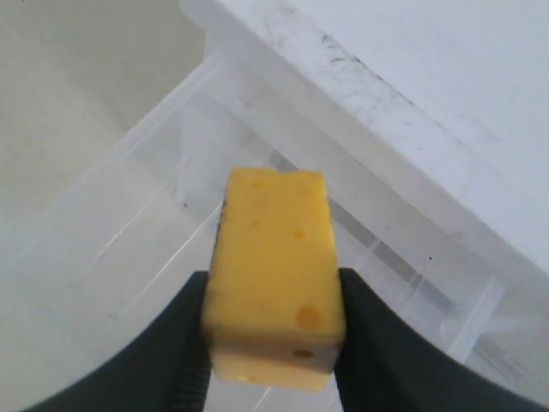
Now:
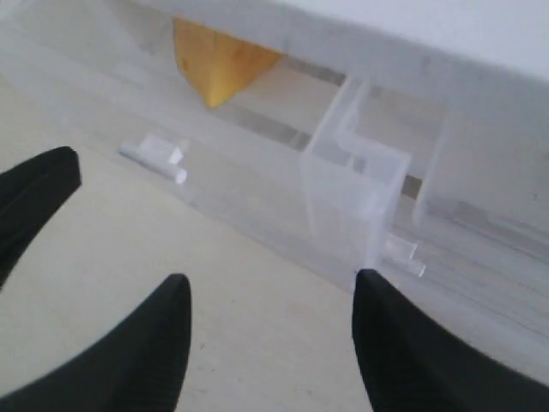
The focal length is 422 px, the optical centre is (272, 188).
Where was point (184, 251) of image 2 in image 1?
[163, 245]
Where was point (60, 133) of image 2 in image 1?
[44, 72]
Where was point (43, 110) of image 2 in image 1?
[27, 37]
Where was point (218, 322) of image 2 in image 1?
hidden
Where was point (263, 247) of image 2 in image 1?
hidden
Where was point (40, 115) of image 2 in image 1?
[23, 42]
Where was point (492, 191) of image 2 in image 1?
[515, 340]
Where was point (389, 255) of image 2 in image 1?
hidden
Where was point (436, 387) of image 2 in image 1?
on the gripper
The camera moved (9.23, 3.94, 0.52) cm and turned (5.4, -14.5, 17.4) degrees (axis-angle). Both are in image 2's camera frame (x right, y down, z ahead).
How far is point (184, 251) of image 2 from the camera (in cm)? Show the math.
Match in image 1: (163, 245)
Lens distortion: small
Corrected for the turn = (163, 245) rotated by (-5.4, 14.5, -17.4) degrees = (297, 298)
Parallax in x = 297 - 184 = 113 px
Pixels from centre = 297 - 272 = 25 px
Depth = (focal length * move right - pixels from centre * move ahead) / parallax = (422 * 9.23 - 25 * 0.52) / 113 = (3895.06 - 13) / 113 = 3882.06 / 113 = 34.4 cm
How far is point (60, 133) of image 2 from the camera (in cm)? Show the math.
Match in image 1: (44, 72)
Lens distortion: small
Corrected for the turn = (44, 72) rotated by (-5.4, 14.5, -17.4) degrees = (153, 172)
Parallax in x = 153 - 60 = 93 px
Pixels from centre = 153 - 272 = -119 px
Depth = (focal length * move right - pixels from centre * move ahead) / parallax = (422 * 9.23 - (-119) * 0.52) / 93 = (3895.06 - (-61.88)) / 93 = 3956.94 / 93 = 42.5 cm
